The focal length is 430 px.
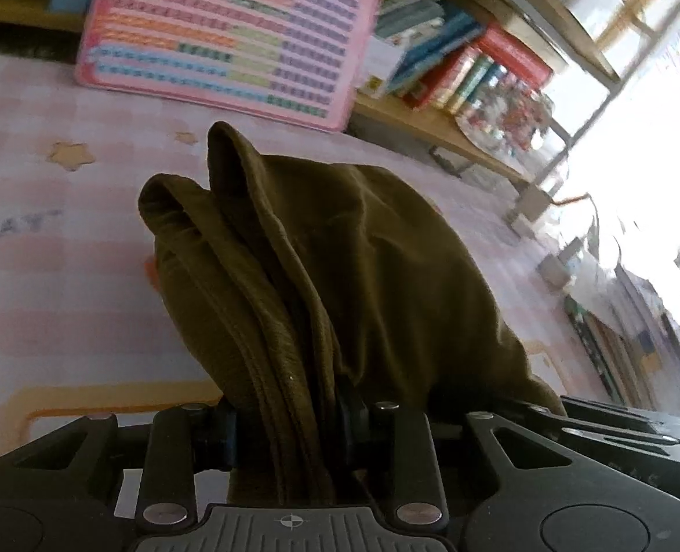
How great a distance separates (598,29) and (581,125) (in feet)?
0.704

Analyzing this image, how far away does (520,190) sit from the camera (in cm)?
80.1

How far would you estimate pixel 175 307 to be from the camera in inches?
5.40

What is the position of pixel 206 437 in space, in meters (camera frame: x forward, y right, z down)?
(0.088, -0.029, 0.036)

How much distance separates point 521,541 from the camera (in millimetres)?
53

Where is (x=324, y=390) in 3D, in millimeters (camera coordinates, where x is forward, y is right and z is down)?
(125, -4, 34)

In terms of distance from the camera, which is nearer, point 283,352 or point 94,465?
point 94,465

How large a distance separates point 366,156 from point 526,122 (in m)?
0.356

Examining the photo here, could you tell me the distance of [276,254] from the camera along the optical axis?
14.5 centimetres

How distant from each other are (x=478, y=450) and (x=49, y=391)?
179 mm

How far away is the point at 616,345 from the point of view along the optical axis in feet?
1.731

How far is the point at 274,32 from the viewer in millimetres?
397

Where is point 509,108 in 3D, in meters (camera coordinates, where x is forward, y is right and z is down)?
(0.652, 0.289, -0.278)

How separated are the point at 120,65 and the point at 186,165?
127 millimetres

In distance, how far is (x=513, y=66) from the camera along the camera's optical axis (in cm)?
65.4

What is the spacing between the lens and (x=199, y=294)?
136 mm

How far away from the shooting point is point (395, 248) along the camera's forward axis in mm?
186

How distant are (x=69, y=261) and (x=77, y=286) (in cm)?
1.8

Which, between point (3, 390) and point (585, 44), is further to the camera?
point (585, 44)

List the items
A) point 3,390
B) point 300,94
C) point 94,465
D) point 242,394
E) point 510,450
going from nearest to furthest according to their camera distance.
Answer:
point 94,465
point 510,450
point 242,394
point 3,390
point 300,94

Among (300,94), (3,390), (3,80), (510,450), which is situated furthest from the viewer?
(300,94)

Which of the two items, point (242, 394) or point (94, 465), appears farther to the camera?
point (242, 394)

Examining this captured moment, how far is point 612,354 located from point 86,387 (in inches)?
24.85
